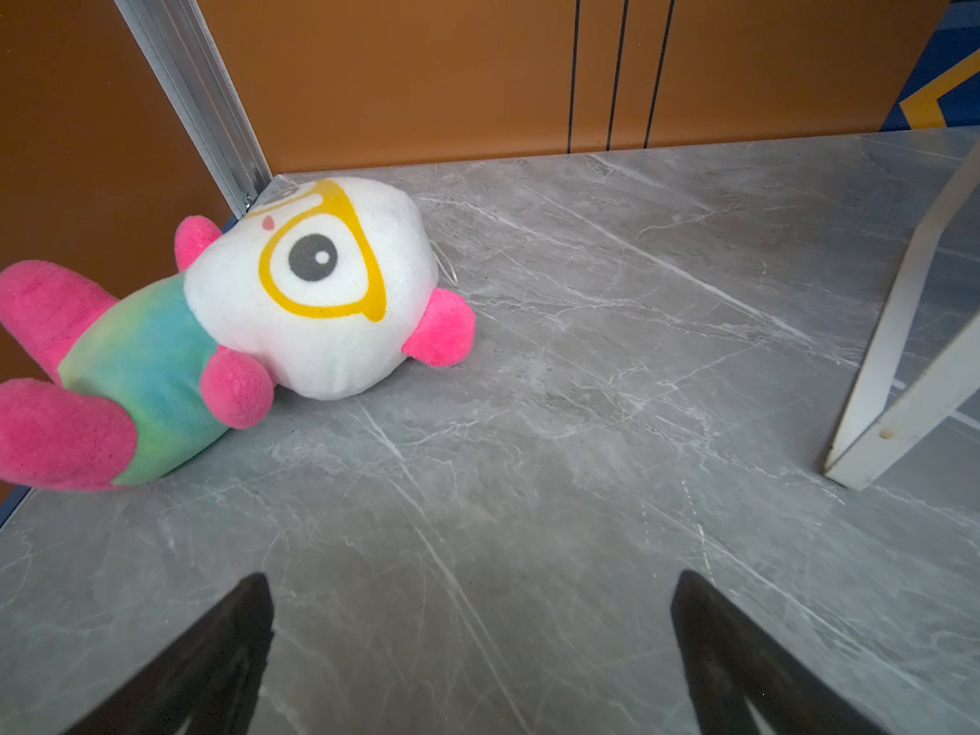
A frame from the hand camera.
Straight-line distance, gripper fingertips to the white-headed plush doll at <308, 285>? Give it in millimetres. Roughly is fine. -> 128 millimeters
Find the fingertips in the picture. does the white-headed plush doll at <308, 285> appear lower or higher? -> higher
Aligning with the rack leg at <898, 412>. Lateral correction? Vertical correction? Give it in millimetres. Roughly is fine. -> 137 millimeters to the right, 14 millimeters up
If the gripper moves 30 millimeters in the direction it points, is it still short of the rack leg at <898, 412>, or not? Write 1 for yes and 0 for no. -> 1
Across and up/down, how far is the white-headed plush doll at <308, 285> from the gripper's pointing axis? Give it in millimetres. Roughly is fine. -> 68 millimeters to the left, 38 millimeters up
